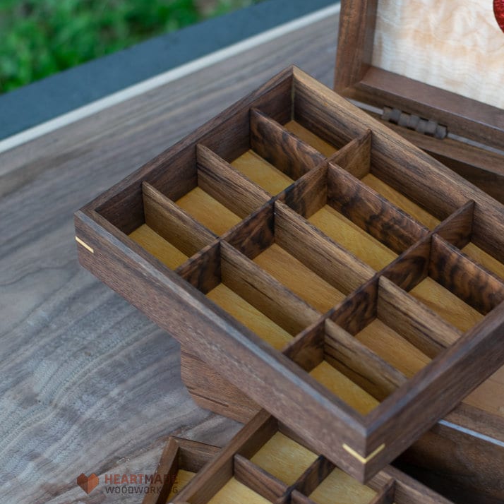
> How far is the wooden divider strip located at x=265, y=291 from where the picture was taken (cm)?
97.7cm or so.
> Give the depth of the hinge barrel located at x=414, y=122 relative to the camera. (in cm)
Depth: 111.6cm.
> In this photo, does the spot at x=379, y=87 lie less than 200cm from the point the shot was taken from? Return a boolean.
true
